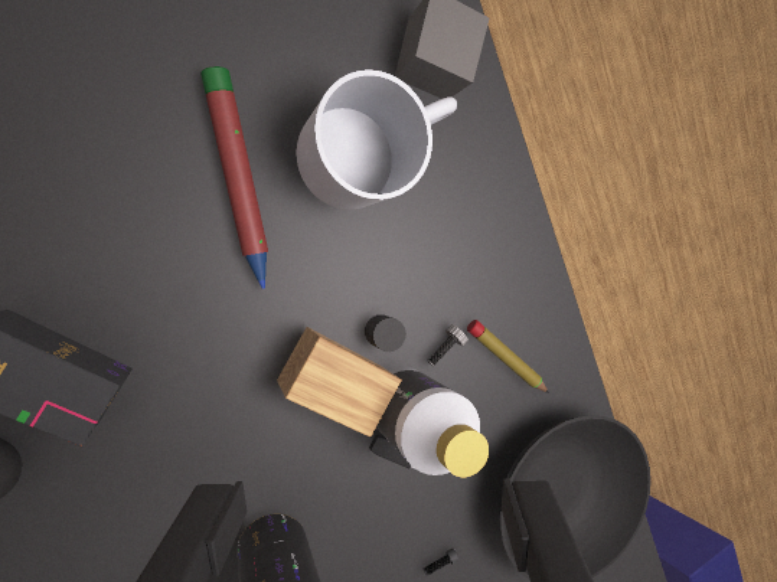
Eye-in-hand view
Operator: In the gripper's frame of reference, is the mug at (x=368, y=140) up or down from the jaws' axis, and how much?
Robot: 10.6 cm up in the wrist view.
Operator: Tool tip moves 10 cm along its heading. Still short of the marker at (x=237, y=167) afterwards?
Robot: yep
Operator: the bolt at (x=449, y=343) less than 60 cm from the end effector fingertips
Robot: yep
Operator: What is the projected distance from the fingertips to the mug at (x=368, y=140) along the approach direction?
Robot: 27.8 cm ahead.
